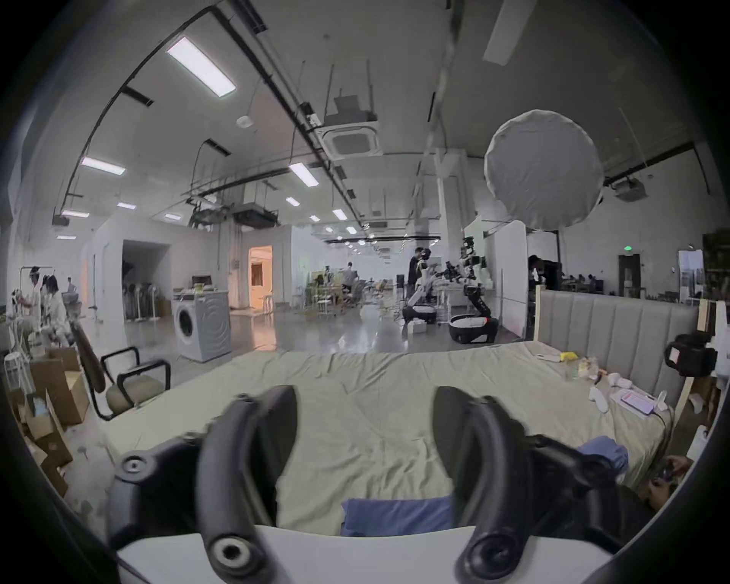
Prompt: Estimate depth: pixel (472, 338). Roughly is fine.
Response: 2.7 meters

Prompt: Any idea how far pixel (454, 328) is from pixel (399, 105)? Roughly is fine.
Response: 5.2 meters

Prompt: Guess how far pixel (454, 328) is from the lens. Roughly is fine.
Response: 2.9 meters

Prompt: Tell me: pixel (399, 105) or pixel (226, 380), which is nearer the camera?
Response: Pixel (226, 380)

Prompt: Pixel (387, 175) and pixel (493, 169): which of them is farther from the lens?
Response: Pixel (387, 175)

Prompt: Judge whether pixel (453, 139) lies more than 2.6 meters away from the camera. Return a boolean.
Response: True

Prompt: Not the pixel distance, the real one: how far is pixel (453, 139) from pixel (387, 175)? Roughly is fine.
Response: 3.0 meters

